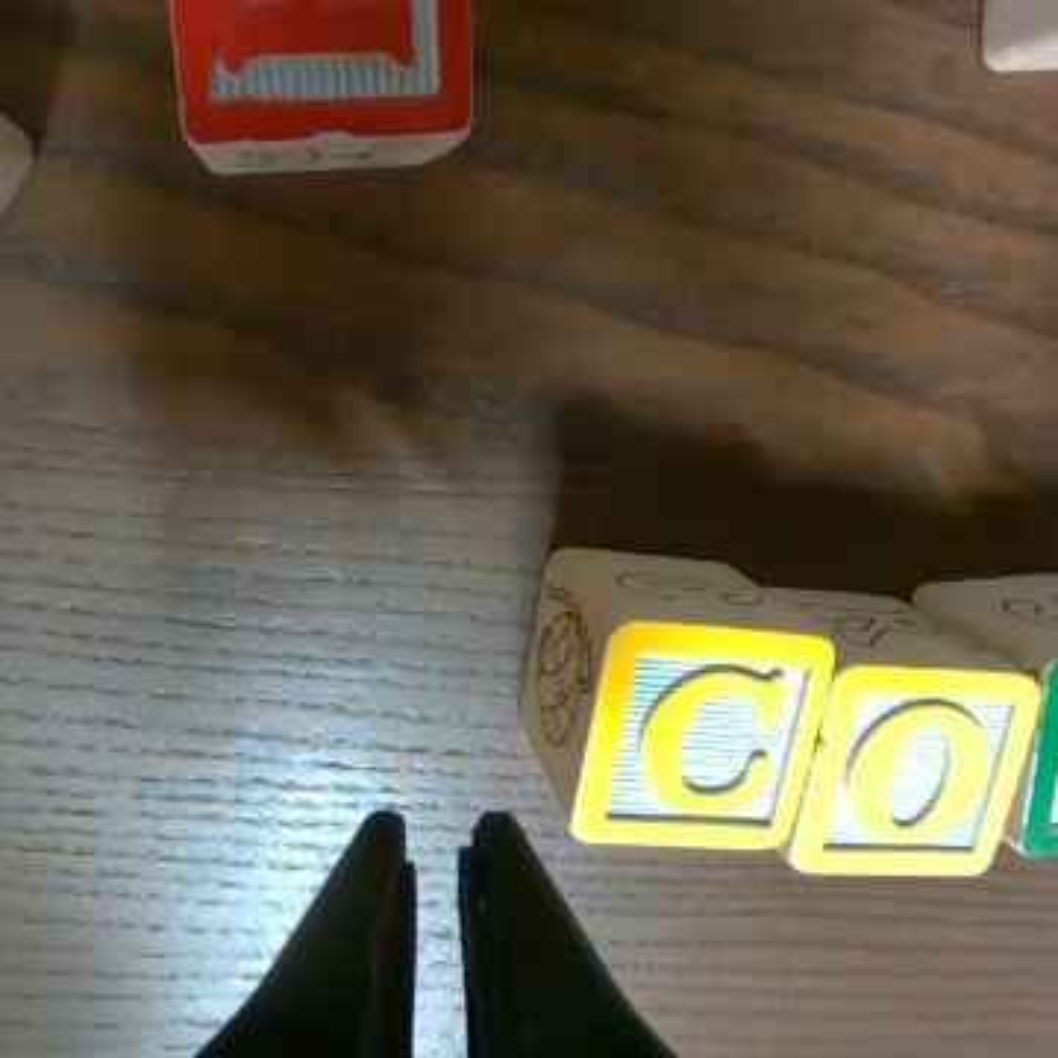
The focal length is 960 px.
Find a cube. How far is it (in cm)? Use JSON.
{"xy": [674, 686], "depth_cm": 11.5}
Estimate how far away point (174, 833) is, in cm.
14.5
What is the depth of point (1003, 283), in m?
0.14
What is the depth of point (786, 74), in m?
0.13
